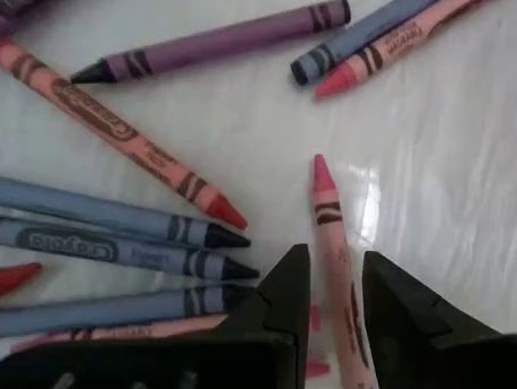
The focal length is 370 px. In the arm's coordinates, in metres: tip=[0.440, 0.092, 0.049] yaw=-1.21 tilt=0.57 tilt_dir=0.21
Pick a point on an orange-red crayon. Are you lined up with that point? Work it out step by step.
Orange-red crayon: at (14, 58)
Spot straight below the gripper: (332, 268)
Gap right in the picture ≈ -0.099 m
Gap up in the picture ≈ 0.062 m
Picture right, in the arm's axes = (cos(yaw), sin(yaw)) = (cos(-1.21), sin(-1.21)) = (0.353, -0.936)
Picture up, in the arm's axes = (-sin(yaw), cos(yaw)) = (0.936, 0.353)
Move = gap right · picture right + gap up · picture up = -0.099 · (0.353, -0.936) + 0.062 · (0.936, 0.353) = (0.023, 0.115) m
New position = tip + move = (0.440, 0.092) + (0.023, 0.115) = (0.463, 0.207) m
Length of the move = √(0.023² + 0.115²) = 0.117 m
Lined up (within 0.02 m)? 0.117 ≥ 0.02, so no
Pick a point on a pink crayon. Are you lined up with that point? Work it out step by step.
Pink crayon: at (356, 372)
Spot straight below the gripper: (332, 268)
Gap right in the picture ≈ 0.008 m
Gap up in the picture ≈ -0.031 m
Picture right, in the arm's axes = (cos(yaw), sin(yaw)) = (cos(-1.21), sin(-1.21)) = (0.353, -0.936)
Picture up, in the arm's axes = (-sin(yaw), cos(yaw)) = (0.936, 0.353)
Move = gap right · picture right + gap up · picture up = 0.008 · (0.353, -0.936) + (-0.031) · (0.936, 0.353) = (-0.026, -0.018) m
New position = tip + move = (0.440, 0.092) + (-0.026, -0.018) = (0.414, 0.074) m
Length of the move = √((-0.026)² + (-0.018)²) = 0.032 m
Lined up (within 0.02 m)? 0.032 ≥ 0.02, so no
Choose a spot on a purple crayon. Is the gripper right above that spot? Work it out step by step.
Purple crayon: at (220, 43)
Spot straight below the gripper: (332, 268)
Gap right in the picture ≈ -0.038 m
Gap up in the picture ≈ 0.073 m
Picture right, in the arm's axes = (cos(yaw), sin(yaw)) = (cos(-1.21), sin(-1.21)) = (0.353, -0.936)
Picture up, in the arm's axes = (-sin(yaw), cos(yaw)) = (0.936, 0.353)
Move = gap right · picture right + gap up · picture up = -0.038 · (0.353, -0.936) + 0.073 · (0.936, 0.353) = (0.055, 0.061) m
New position = tip + move = (0.440, 0.092) + (0.055, 0.061) = (0.495, 0.153) m
Length of the move = √(0.055² + 0.061²) = 0.082 m
Lined up (within 0.02 m)? 0.082 ≥ 0.02, so no
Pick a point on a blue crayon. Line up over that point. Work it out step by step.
Blue crayon: at (46, 238)
Spot straight below the gripper: (332, 268)
Gap right in the picture ≈ -0.084 m
Gap up in the picture ≈ 0.008 m
Picture right, in the arm's axes = (cos(yaw), sin(yaw)) = (cos(-1.21), sin(-1.21)) = (0.353, -0.936)
Picture up, in the arm's axes = (-sin(yaw), cos(yaw)) = (0.936, 0.353)
Move = gap right · picture right + gap up · picture up = -0.084 · (0.353, -0.936) + 0.008 · (0.936, 0.353) = (-0.022, 0.081) m
New position = tip + move = (0.440, 0.092) + (-0.022, 0.081) = (0.418, 0.173) m
Length of the move = √((-0.022)² + 0.081²) = 0.084 m
Lined up to begin with (within 0.02 m)? 0.084 ≥ 0.02, so no
